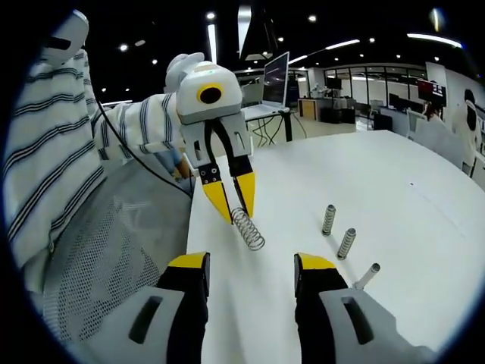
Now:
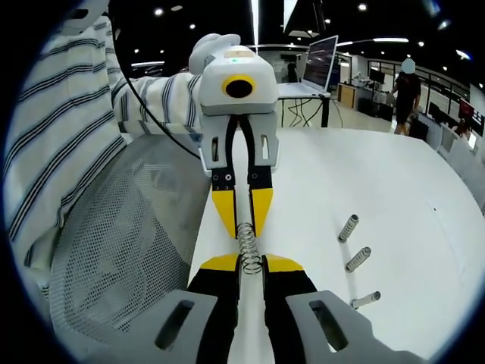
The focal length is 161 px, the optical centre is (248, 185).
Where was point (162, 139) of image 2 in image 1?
[139, 170]
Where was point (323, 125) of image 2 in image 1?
[288, 140]
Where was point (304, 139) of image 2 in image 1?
[272, 154]
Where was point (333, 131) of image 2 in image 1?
[298, 142]
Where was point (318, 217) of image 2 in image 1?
[298, 218]
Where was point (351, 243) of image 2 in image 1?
[334, 232]
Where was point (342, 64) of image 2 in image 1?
[299, 80]
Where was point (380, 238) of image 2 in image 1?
[363, 222]
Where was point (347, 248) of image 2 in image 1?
[333, 239]
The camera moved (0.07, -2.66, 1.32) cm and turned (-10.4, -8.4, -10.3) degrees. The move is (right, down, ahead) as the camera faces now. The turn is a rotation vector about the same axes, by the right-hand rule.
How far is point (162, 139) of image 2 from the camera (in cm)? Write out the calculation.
Same point in image 1: (139, 170)
Lens distortion: too large to triangulate
Depth by eye ≈ 29.4 cm
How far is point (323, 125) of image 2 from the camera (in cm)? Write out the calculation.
Same point in image 1: (288, 140)
Lens distortion: too large to triangulate
Depth by eye ≈ 71.9 cm
